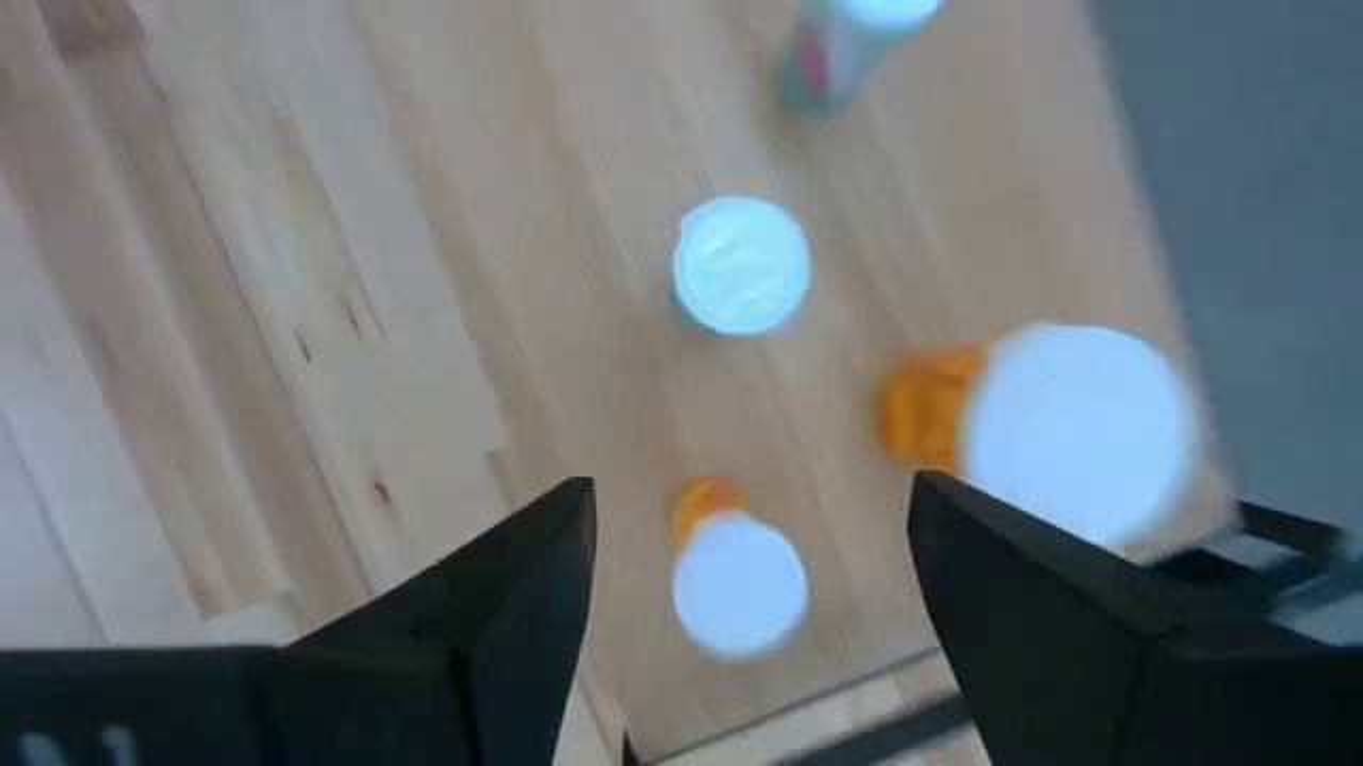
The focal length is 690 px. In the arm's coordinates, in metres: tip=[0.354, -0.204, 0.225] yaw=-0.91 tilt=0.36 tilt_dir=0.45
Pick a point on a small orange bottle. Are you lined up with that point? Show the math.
Small orange bottle: at (735, 575)
Where the gripper would land: (706, 451)
Offset right in the image ≈ -0.001 m
Offset up in the image ≈ -0.019 m
Image right, in the arm's axes = (cos(yaw), sin(yaw)) = (cos(-0.91), sin(-0.91)) = (0.614, -0.790)
Image up, in the arm's axes = (-sin(yaw), cos(yaw)) = (0.790, 0.614)
Move = offset right · image right + offset up · image up = -0.001 · (0.614, -0.790) + (-0.019) · (0.790, 0.614) = (-0.016, -0.011) m
Target = tip + move = (0.354, -0.204) + (-0.016, -0.011) = (0.338, -0.215) m
Distance to move = √((-0.016)² + (-0.011)²) = 0.019 m
Lined up (within 0.02 m)? 0.019 < 0.02, so yes
